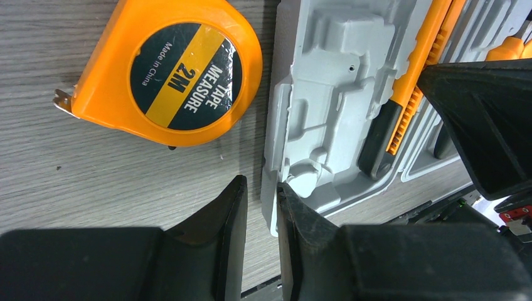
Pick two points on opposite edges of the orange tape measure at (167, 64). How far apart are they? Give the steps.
Real span ≈ 5.8 cm
Opposite edges: (98, 43), (256, 91)
Span in the image = √((256 − 98)² + (91 − 43)²) = 165 px
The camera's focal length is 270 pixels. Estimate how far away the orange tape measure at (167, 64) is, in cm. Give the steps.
Depth = focal length × real span / span in the image = 270 × 5.8 / 165 = 9.5 cm
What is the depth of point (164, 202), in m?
0.152
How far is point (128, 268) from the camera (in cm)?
3.1
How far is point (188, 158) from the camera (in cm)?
14.3
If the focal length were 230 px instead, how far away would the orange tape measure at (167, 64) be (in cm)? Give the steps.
Depth = focal length × real span / span in the image = 230 × 5.8 / 165 = 8.1 cm
